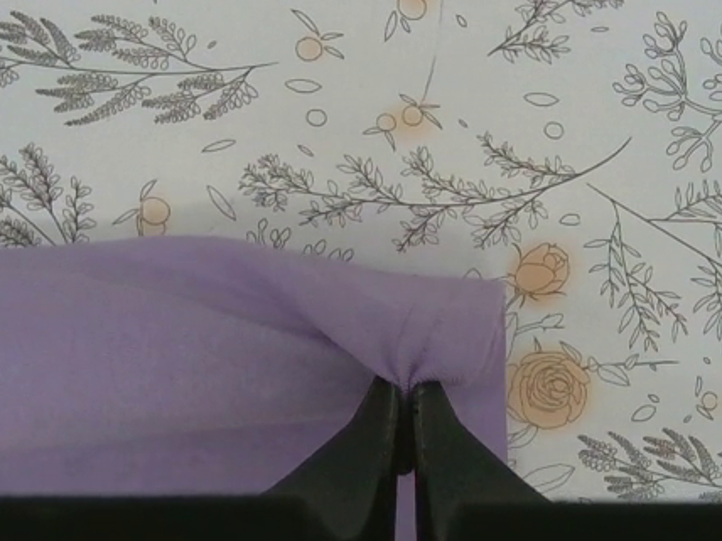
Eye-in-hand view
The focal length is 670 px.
What is the depth value of point [662, 251] in cm? -> Roughly 21.9 cm.
Which one is more distant from the lens: point [184, 241] or point [348, 91]? -> Point [348, 91] is the more distant one.
Checking: how far is point [186, 300] from my camera right now in cm? -> About 18.2 cm from the camera.
Under 9.6 cm from the camera, point [144, 287]? (Y/N) -> N
Depth of point [59, 88] from the viewer in cm? -> Maybe 22.4 cm.
Distance between point [184, 241] and point [662, 251] please
(Unit: cm) -> Approximately 15.4 cm.
Tell me the distance from the camera to point [719, 122]. (Unit: cm) -> Roughly 22.0 cm.
Work out how far point [59, 88] is from point [719, 122]. (Unit: cm) -> ~22.1 cm
